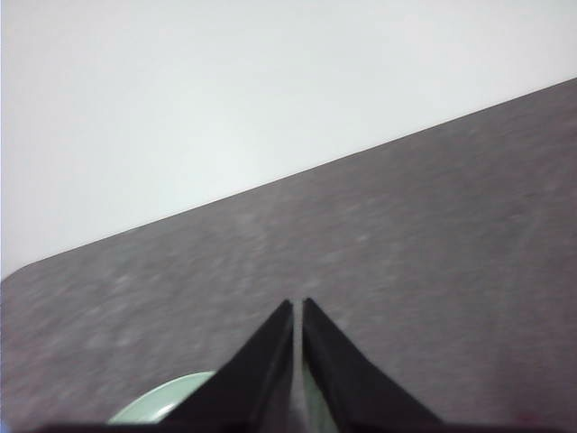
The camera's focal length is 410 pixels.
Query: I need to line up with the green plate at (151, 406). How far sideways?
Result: Left 13.1 centimeters
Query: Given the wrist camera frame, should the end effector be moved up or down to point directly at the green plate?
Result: Down
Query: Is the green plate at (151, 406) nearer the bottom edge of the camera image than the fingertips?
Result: Yes
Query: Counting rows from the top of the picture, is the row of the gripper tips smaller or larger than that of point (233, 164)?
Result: Larger
